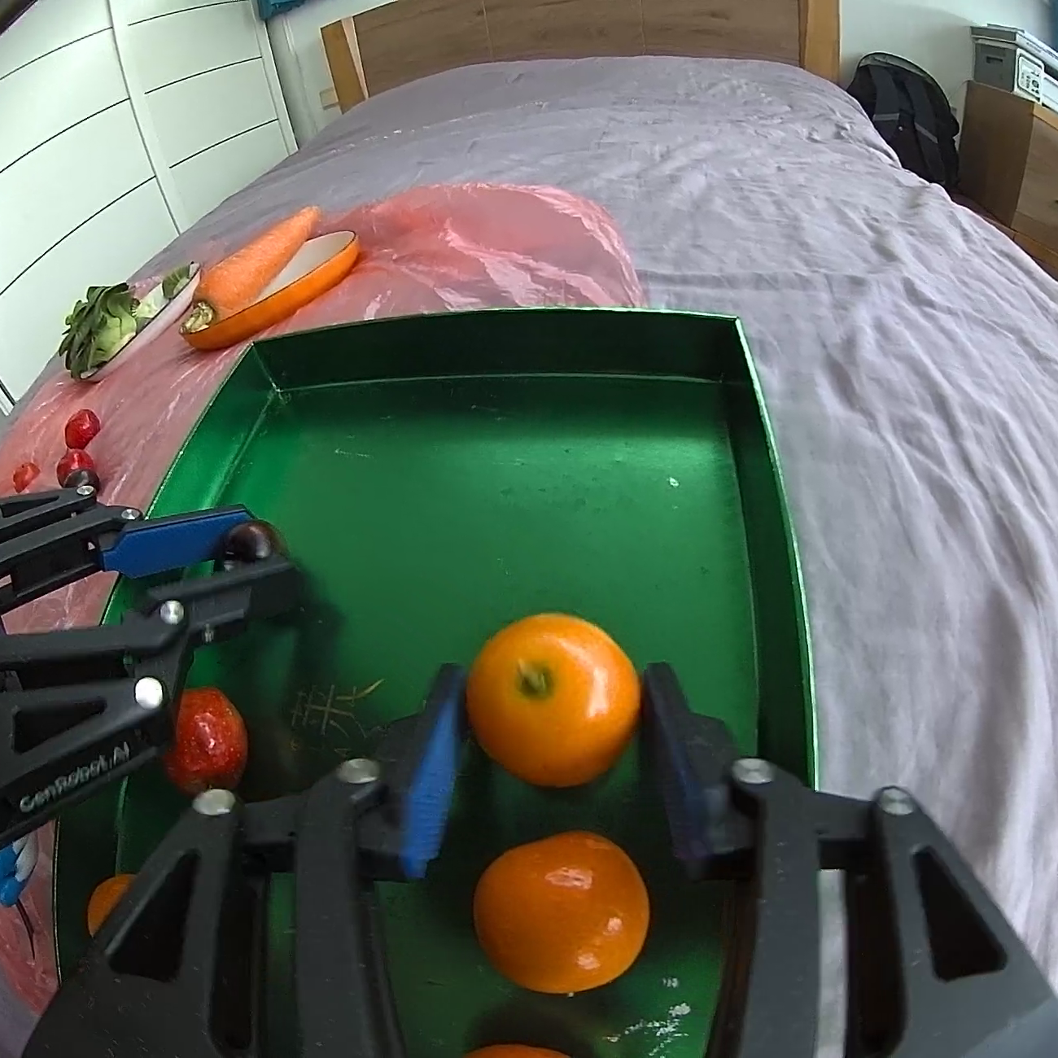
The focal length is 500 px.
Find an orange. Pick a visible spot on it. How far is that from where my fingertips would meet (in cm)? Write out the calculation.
Where the fingertips would meet: at (557, 683), depth ≈ 12.9 cm
Orange: at (553, 699), depth ≈ 9.6 cm
Forward = object depth − fingertip depth = 9.6 − 12.9 = -3.3 cm
Right of the fingertips ≈ -0.1 cm
Down from the fingertips ≈ -0.6 cm
Distance = √(forward² + right² + down²) = √((-3.3)² + (-0.1)² + (-0.6)²) = 3.4 cm
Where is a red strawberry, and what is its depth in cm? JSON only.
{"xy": [204, 740], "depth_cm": 10.7}
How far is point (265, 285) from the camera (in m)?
0.33
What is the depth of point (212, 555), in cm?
14.8
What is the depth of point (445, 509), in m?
0.17
